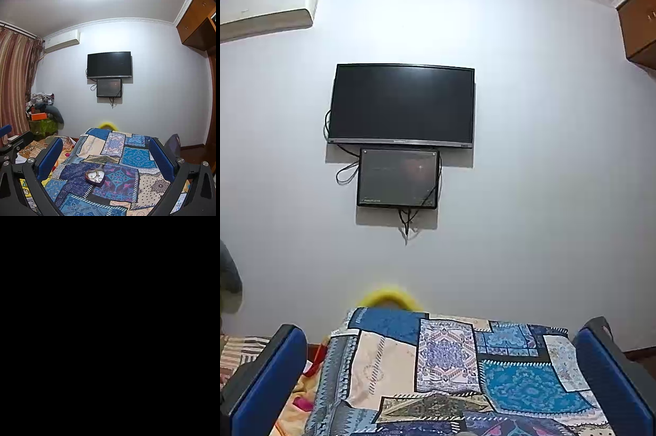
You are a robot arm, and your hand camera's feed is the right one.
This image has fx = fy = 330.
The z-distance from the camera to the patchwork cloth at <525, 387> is 0.7 meters.
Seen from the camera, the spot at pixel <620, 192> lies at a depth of 1.7 meters.
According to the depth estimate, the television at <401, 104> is 1.6 meters from the camera.
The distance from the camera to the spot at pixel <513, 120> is 1.7 meters.
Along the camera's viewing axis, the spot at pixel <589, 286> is 1.7 meters out.
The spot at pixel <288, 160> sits 1.6 meters from the camera.
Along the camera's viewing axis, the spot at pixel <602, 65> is 1.7 meters out.
